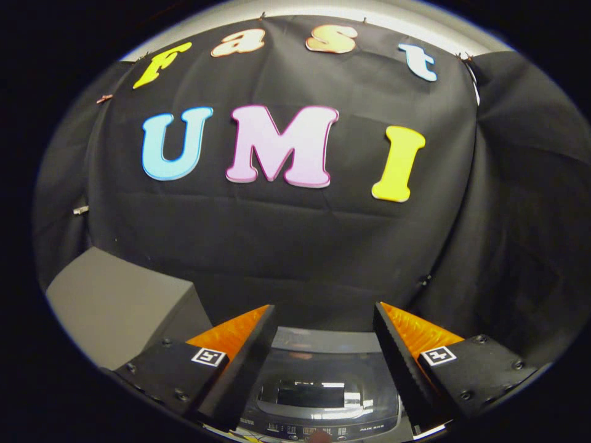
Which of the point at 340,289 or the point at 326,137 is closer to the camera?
the point at 326,137

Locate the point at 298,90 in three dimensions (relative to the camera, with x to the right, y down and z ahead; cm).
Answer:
(-1.1, -50.7, 54.7)

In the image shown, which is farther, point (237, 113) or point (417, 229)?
point (417, 229)

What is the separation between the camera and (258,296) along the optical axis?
0.840m

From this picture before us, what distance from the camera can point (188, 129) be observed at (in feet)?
1.919

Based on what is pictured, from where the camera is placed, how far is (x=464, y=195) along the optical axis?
0.646 m

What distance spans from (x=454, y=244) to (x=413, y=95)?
743mm

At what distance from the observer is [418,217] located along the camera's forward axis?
0.695 m

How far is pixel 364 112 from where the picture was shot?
57.0 cm

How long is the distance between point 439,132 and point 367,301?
92.5cm

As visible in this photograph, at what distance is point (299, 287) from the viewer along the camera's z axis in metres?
0.815

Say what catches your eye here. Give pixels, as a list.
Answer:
- washing machine (322, 393)

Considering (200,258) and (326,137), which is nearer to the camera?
(326,137)

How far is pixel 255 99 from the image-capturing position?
55.8 cm

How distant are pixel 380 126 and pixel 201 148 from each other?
2.072 feet

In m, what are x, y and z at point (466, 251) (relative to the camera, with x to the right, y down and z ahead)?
(0.698, 0.136, 0.606)

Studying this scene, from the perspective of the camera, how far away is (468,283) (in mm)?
559

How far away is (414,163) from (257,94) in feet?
2.060
